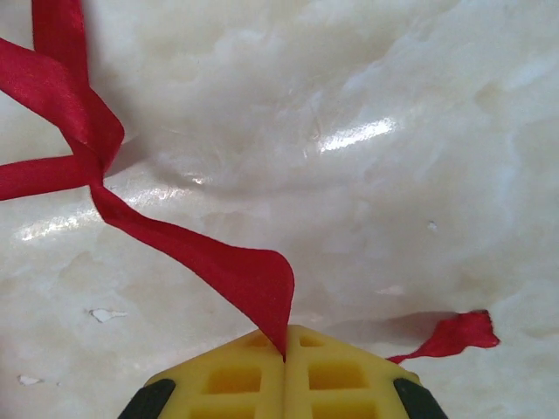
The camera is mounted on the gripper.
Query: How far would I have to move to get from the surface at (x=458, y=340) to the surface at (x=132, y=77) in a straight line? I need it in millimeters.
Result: 186 mm
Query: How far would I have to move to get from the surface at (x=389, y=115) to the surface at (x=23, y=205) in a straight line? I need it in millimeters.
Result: 159 mm
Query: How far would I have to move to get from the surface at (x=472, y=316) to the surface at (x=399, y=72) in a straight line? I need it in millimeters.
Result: 116 mm
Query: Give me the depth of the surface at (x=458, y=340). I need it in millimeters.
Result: 163 mm
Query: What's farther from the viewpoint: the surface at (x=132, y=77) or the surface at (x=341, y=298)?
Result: the surface at (x=341, y=298)
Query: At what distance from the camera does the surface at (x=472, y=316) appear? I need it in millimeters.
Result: 161 mm
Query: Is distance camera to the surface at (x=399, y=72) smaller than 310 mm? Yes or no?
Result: yes
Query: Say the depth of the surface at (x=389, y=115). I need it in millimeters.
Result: 141 mm
